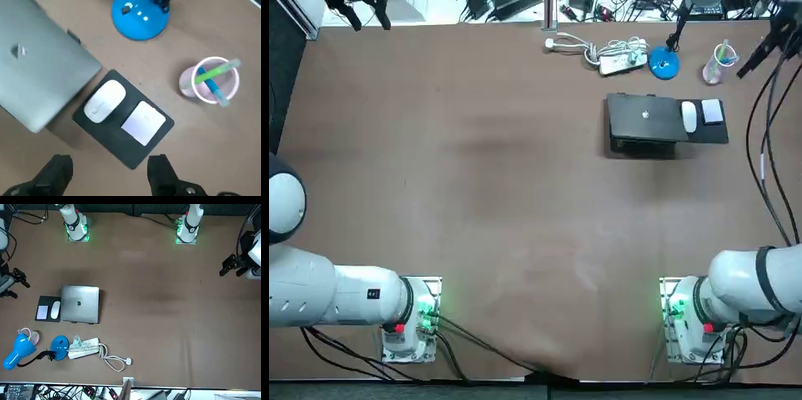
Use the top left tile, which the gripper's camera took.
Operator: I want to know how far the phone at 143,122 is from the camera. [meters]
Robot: Estimated at 0.408 meters.
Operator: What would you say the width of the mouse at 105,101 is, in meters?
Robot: Something like 0.055 meters.
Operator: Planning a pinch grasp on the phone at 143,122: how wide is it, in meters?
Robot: Probably around 0.072 meters.
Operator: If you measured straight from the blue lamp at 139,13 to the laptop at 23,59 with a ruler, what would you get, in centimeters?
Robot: Estimated: 26.5 centimeters.
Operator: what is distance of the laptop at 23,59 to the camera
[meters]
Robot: 0.356 meters, roughly.
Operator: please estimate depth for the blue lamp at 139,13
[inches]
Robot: It's about 15.6 inches away.
